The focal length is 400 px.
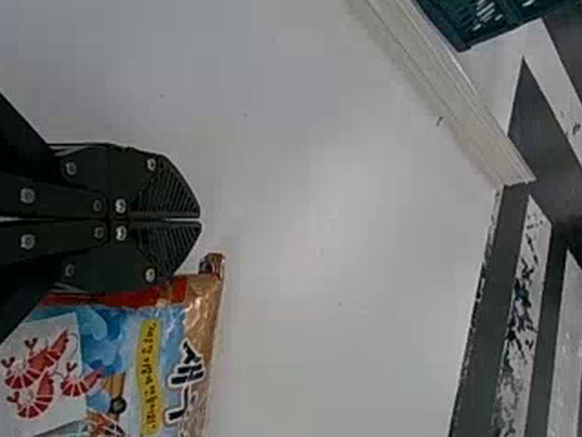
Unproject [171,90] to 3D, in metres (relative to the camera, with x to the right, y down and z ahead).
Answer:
(-0.069, -0.075, 0.236)

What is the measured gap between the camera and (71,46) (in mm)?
206

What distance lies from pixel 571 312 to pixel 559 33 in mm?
2187

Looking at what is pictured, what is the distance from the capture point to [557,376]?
243.4 centimetres

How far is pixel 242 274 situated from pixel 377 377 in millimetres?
154

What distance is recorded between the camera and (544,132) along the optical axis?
2617 millimetres

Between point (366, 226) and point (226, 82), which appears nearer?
point (226, 82)

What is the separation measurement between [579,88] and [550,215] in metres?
1.472

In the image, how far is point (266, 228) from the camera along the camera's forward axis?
26.8 cm

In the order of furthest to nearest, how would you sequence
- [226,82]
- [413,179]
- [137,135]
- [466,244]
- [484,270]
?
1. [484,270]
2. [466,244]
3. [413,179]
4. [226,82]
5. [137,135]

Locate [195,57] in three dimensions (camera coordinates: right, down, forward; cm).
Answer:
(-5.8, -9.9, 24.7)

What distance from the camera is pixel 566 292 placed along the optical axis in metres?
2.639

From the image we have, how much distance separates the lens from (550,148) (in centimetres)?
266.4

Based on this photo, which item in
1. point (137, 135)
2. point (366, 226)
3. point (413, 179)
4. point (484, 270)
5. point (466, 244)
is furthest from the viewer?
point (484, 270)

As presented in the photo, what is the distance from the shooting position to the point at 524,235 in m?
2.278

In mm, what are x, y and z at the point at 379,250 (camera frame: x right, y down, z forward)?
(76, 27, 334)

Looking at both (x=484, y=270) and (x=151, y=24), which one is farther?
(x=484, y=270)

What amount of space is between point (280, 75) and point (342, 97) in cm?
6.2

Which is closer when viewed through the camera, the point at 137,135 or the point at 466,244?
the point at 137,135

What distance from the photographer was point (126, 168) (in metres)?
0.181

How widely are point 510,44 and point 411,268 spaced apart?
393 mm

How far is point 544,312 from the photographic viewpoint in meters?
2.387

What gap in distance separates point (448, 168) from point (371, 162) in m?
0.123
